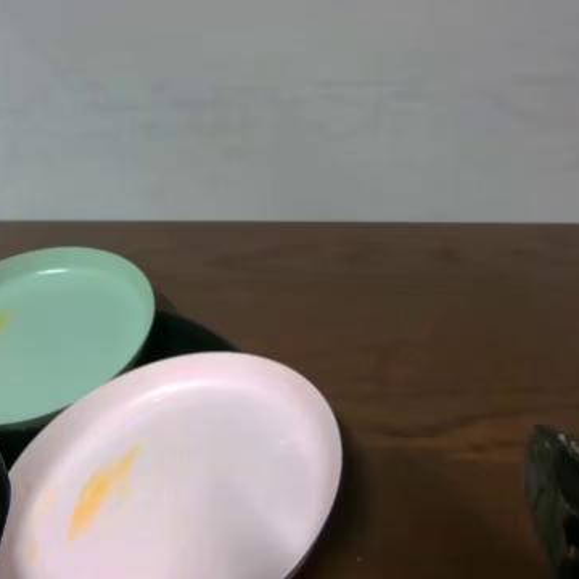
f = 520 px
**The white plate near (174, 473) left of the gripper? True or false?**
True

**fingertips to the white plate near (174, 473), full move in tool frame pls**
Left by 4.2 centimetres; down by 14.1 centimetres; forward by 14.7 centimetres

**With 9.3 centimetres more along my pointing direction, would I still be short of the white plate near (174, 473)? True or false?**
True

